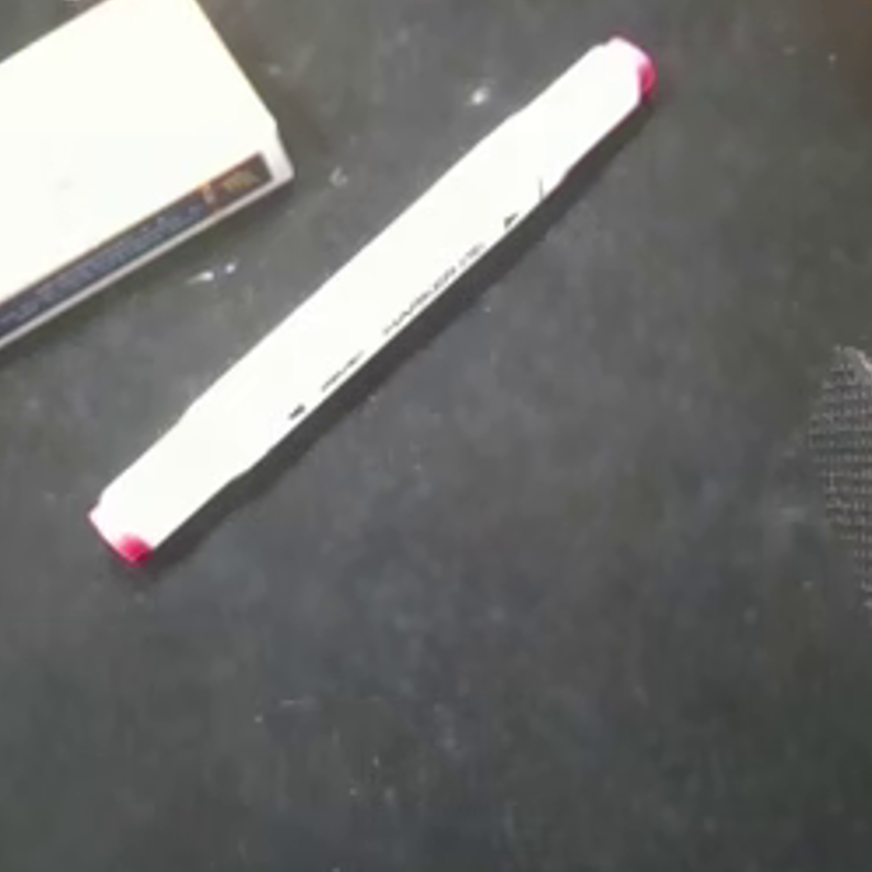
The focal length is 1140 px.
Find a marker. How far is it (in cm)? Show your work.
Location: (513, 169)
Opposite edges: (107, 541), (639, 54)
Size in the image = √((639 − 107)² + (541 − 54)²) = 721 px
Real size ≈ 15.0 cm
Distance = focal length × real size ÷ size in the image = 1140 × 15.0 ÷ 721 = 23.7 cm
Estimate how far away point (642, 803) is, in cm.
19.4
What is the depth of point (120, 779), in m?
0.217
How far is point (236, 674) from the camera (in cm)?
21.9
